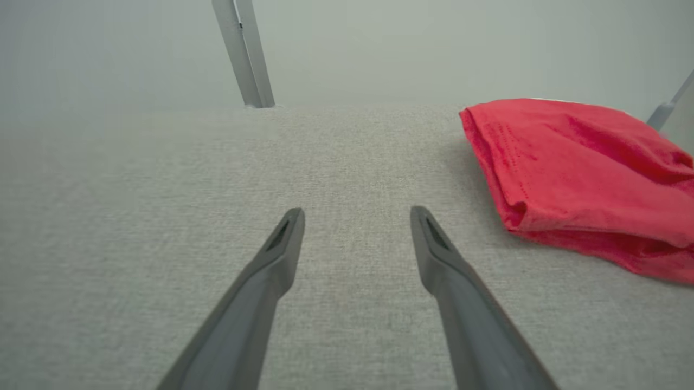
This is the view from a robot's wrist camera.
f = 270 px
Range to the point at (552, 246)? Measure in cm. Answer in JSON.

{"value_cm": 16.3}

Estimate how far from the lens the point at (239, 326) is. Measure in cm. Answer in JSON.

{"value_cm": 6.4}

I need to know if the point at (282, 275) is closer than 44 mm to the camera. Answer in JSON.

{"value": false}

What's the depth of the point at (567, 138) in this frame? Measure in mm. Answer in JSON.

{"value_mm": 174}

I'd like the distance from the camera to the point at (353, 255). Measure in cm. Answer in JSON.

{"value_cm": 16.1}

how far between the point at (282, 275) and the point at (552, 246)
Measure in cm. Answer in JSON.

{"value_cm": 16.6}

